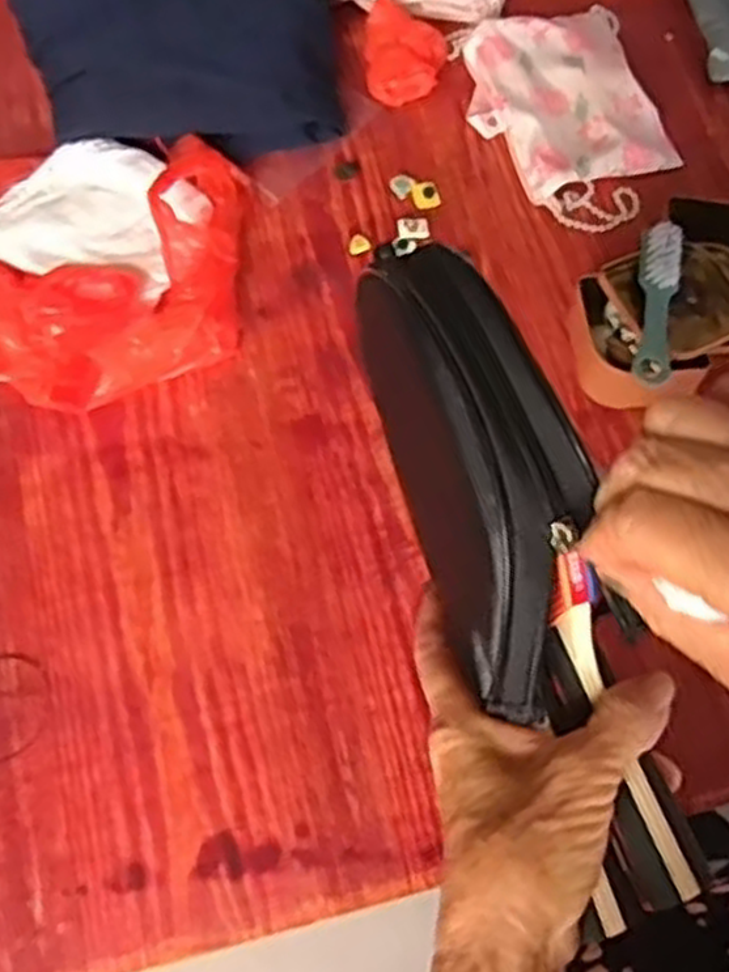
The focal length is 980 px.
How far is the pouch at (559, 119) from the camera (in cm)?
94.1
